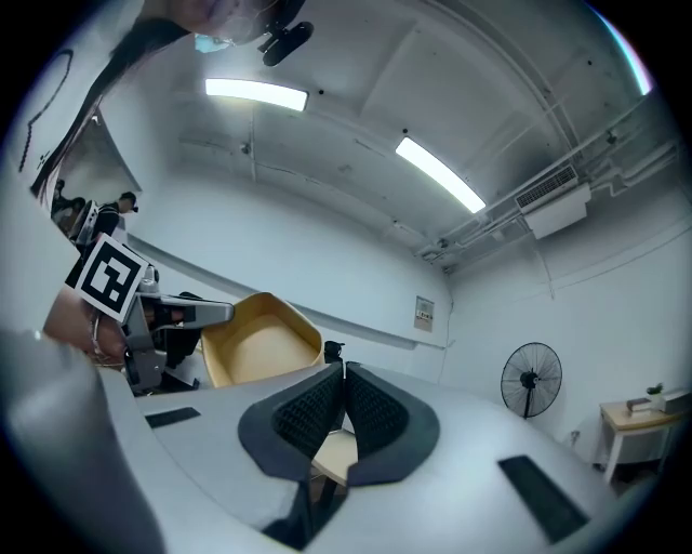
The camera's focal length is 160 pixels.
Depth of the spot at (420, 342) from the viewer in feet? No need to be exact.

8

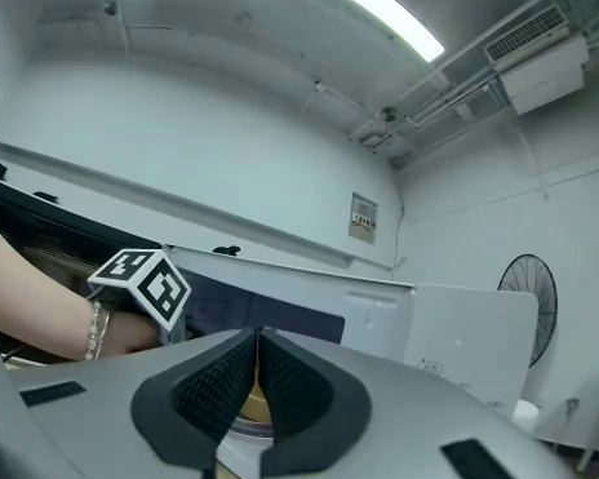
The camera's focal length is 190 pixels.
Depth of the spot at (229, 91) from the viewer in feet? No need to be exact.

6

